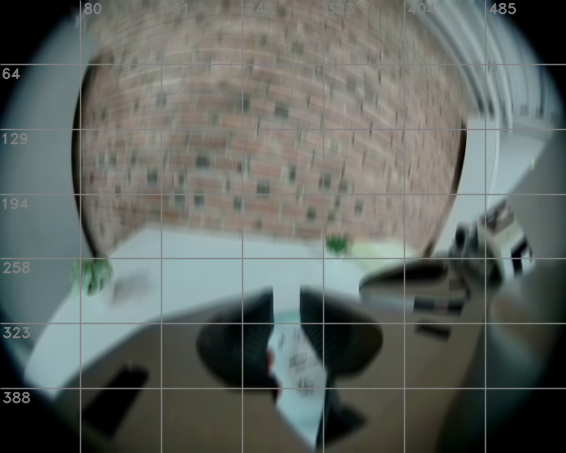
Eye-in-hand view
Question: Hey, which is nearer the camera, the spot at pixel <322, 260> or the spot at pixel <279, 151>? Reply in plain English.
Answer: The spot at pixel <279, 151>, I think.

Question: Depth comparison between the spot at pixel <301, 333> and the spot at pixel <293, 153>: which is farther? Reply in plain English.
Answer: The spot at pixel <293, 153> is further.

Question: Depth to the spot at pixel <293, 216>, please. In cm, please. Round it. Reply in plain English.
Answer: I'd estimate 45 cm.

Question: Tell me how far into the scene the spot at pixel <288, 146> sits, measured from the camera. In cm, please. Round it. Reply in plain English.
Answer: 35 cm from the camera.

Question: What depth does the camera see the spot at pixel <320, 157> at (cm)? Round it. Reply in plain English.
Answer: 38 cm or so.

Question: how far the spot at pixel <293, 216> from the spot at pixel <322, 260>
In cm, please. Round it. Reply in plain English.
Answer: It comes to 17 cm.

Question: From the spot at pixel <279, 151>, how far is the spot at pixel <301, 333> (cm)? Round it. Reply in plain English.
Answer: 43 cm or so.

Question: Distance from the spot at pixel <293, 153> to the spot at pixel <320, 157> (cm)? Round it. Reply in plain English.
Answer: The distance is about 9 cm.

